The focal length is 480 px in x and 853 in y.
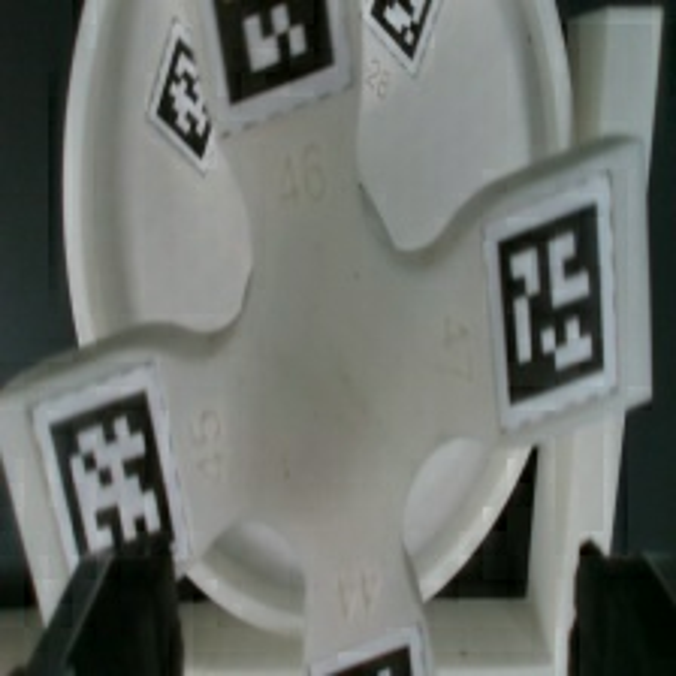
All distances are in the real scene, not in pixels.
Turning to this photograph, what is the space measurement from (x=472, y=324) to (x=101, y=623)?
0.069 metres

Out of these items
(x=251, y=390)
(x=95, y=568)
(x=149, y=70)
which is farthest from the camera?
(x=149, y=70)

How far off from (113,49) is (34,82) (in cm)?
3.5

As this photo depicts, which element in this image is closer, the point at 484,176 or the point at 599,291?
the point at 599,291

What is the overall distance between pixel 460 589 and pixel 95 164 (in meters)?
0.193

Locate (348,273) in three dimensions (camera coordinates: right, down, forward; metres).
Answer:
(0.001, -0.006, 0.089)

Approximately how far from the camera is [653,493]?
0.232 m

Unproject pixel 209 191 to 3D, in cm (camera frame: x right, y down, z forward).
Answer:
(-5.4, -3.2, 19.4)

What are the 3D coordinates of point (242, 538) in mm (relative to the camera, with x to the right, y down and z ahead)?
(-46, 53, 219)

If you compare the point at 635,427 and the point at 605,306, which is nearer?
the point at 605,306

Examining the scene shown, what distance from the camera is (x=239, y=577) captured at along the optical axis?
21.7cm

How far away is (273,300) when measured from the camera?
0.090m

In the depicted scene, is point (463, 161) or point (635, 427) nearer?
point (463, 161)

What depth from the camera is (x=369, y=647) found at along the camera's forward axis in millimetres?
103

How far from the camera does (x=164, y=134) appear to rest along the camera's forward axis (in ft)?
0.623

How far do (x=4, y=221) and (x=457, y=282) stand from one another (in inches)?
7.58

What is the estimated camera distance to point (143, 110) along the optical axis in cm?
18.8

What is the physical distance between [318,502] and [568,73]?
0.503 ft

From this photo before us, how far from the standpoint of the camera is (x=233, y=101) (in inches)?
3.22

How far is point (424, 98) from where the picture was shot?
0.641ft

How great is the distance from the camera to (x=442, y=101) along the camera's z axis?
196mm

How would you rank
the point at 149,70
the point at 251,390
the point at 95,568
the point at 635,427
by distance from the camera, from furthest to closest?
the point at 635,427 > the point at 149,70 > the point at 251,390 > the point at 95,568
